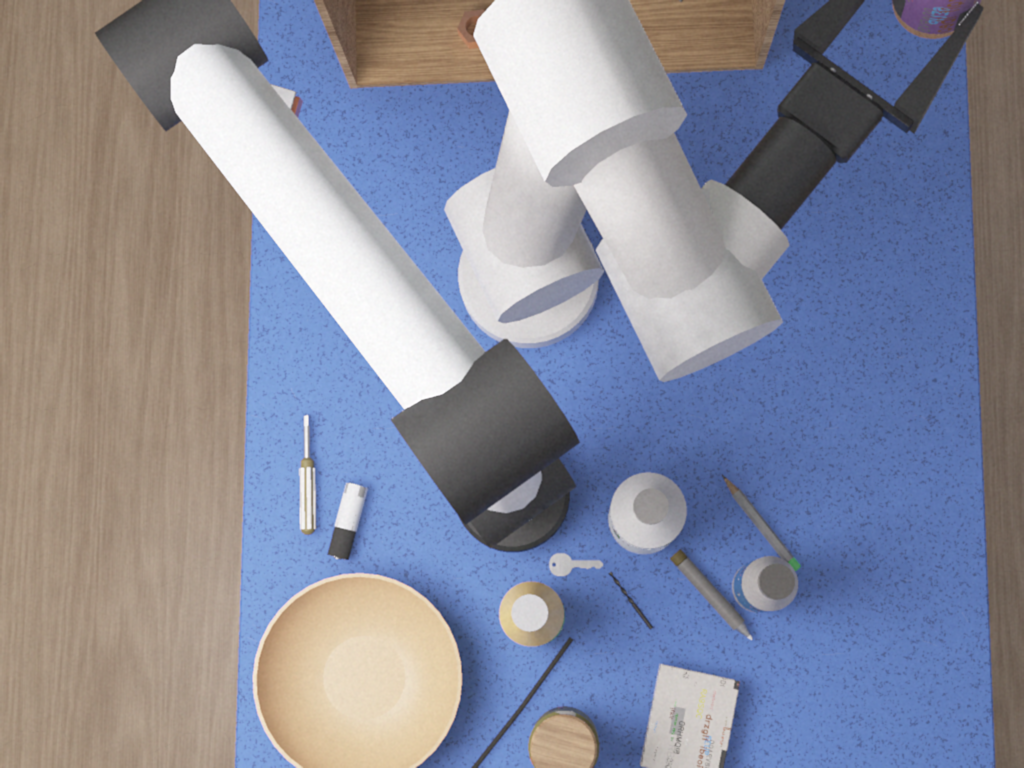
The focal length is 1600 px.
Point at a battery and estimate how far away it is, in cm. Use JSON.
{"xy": [347, 521], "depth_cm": 149.0}
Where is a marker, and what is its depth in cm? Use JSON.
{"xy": [710, 593], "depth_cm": 147.3}
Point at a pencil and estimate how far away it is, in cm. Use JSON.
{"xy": [761, 525], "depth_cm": 148.5}
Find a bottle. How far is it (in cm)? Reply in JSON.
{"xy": [647, 513], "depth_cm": 135.2}
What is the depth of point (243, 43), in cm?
110.3
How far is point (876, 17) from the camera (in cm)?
156.8
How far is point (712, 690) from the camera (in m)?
1.449
